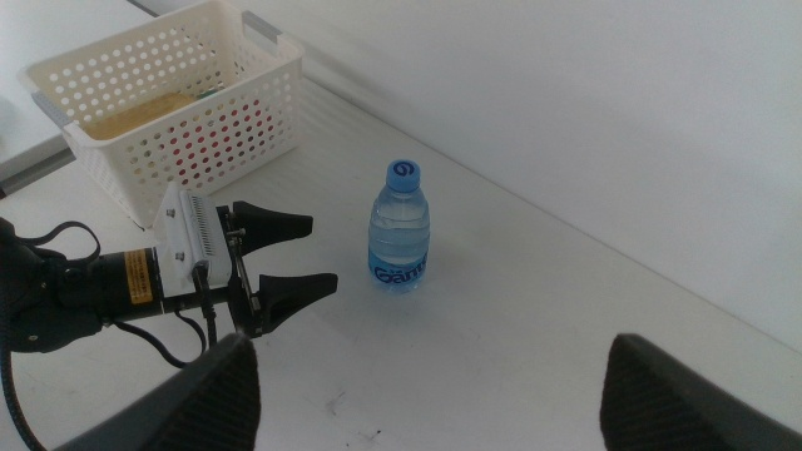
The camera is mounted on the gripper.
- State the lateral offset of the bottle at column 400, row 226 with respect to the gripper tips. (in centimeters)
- From here, 0.7 cm left.
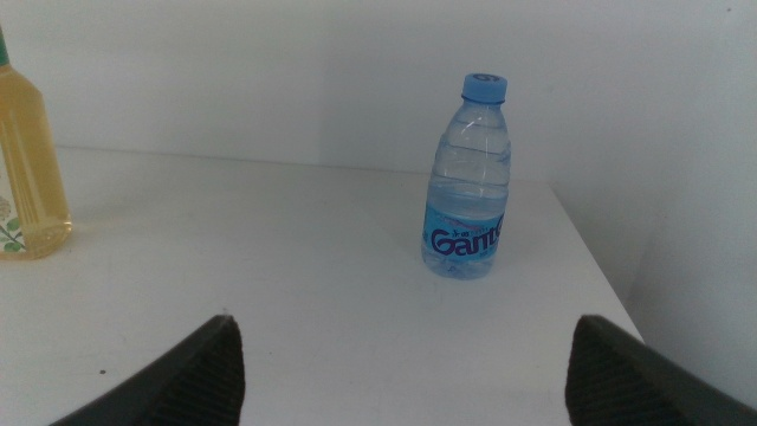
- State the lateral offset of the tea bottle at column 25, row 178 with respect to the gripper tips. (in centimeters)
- From here, 26.8 cm left.
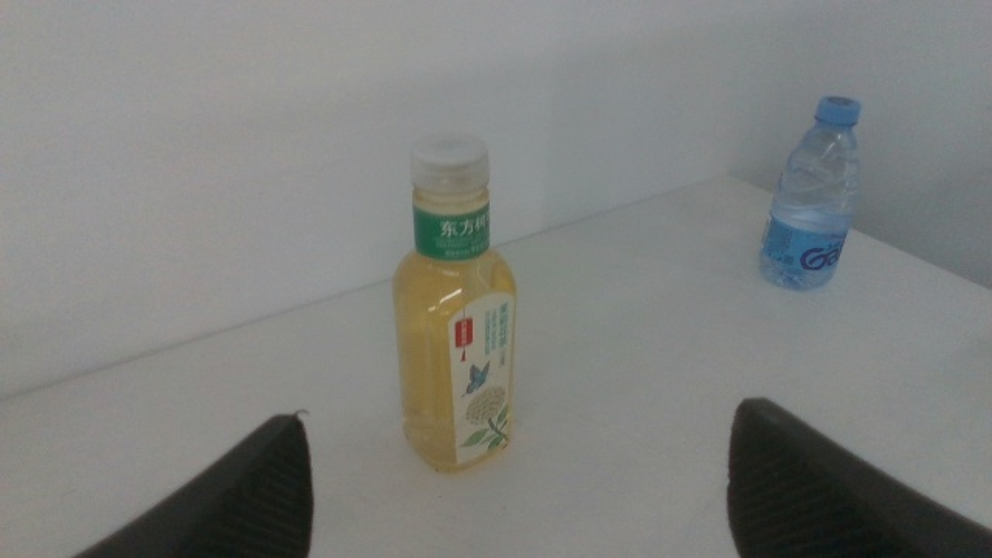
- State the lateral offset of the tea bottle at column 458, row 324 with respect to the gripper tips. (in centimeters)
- From here, 2.4 cm left.
